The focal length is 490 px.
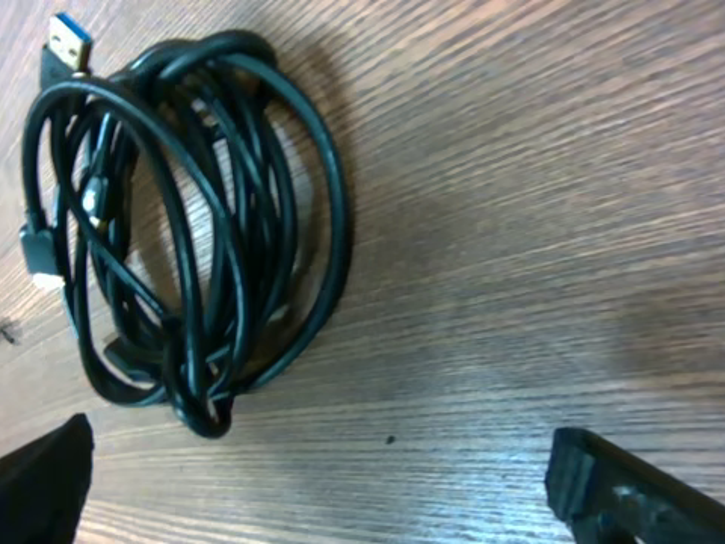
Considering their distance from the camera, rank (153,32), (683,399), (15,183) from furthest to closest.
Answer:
1. (15,183)
2. (153,32)
3. (683,399)

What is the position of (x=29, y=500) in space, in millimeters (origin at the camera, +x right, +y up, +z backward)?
(-51, -35, -72)

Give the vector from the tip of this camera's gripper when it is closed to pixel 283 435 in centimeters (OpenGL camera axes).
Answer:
(-2.2, -2.6, -8.4)

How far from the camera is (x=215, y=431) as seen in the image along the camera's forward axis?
16.4cm

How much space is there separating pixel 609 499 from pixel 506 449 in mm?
50

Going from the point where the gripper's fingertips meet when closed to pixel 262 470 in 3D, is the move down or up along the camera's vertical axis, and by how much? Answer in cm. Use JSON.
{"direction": "down", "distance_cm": 4.3}

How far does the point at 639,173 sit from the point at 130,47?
0.656 ft

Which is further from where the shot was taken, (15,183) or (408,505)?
(15,183)

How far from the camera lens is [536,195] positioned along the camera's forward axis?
0.118m

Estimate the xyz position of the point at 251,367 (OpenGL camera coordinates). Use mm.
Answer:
(-42, -36, -182)

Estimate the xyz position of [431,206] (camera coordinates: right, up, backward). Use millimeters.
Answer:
(18, 18, -133)

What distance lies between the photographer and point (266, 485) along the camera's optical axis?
0.188 m

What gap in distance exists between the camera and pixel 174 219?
0.476 ft

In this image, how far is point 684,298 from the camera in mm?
104

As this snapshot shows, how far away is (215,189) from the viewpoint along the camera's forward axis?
0.461ft

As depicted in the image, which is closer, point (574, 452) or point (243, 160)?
point (574, 452)

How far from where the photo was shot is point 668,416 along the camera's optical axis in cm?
10.9

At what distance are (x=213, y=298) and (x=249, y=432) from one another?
0.066m

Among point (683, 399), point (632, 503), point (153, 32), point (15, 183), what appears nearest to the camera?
point (632, 503)

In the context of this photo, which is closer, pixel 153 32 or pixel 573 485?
pixel 573 485

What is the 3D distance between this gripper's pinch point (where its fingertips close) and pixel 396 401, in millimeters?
56

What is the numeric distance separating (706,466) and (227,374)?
0.411 feet

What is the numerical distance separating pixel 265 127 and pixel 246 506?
150 millimetres

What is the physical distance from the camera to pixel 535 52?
11.4cm

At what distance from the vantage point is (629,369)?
112 mm

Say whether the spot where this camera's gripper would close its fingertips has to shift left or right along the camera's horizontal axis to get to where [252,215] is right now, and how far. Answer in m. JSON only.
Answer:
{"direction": "left", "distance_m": 0.027}

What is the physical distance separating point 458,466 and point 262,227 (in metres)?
0.090
